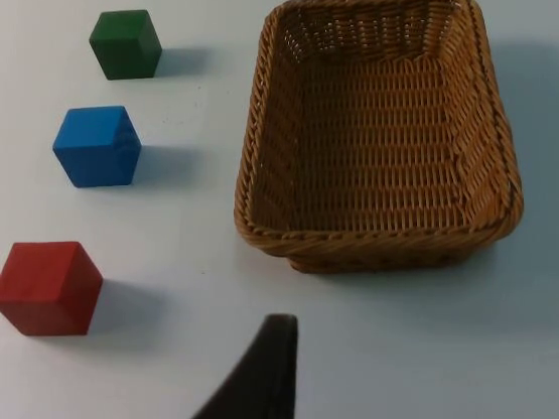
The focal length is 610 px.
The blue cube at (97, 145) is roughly 78 mm across.
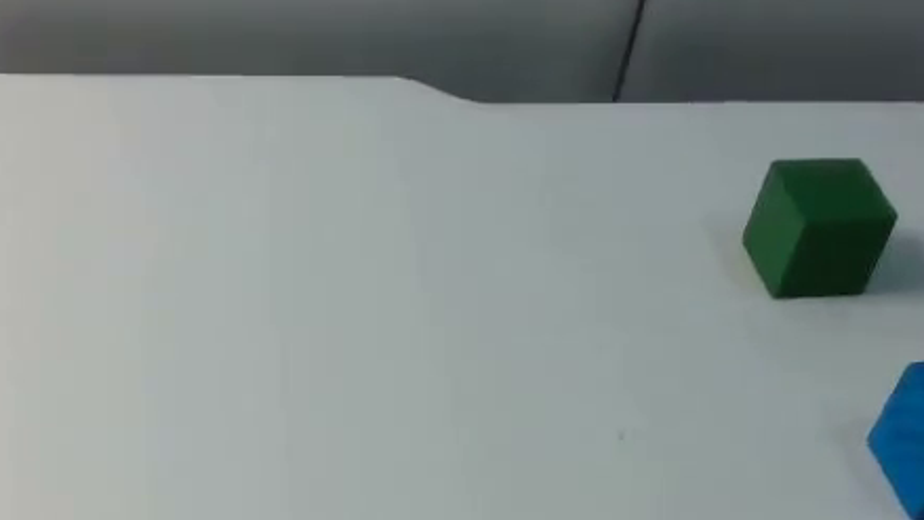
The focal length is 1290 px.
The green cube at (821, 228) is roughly 75 mm across.
